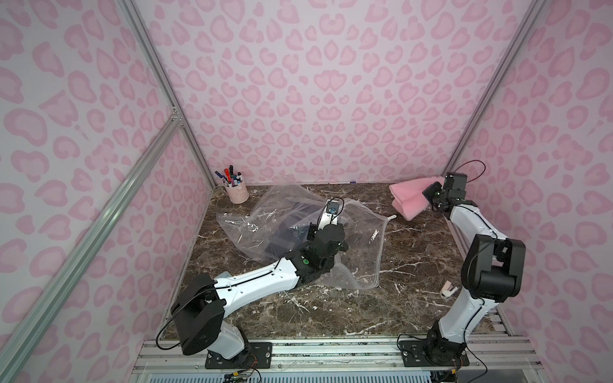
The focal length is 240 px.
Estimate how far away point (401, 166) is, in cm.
119.6
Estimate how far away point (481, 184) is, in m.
0.994
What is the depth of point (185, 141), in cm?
102.8
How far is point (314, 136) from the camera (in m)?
1.062
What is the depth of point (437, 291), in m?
0.879
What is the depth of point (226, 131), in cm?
104.4
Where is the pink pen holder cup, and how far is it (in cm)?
(239, 193), 110.4 cm
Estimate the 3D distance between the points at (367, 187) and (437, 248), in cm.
42.9
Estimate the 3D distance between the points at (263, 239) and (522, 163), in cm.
95.3
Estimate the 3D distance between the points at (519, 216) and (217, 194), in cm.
125.0
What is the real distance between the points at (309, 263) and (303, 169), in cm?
70.4
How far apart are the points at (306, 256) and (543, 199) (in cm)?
74.8
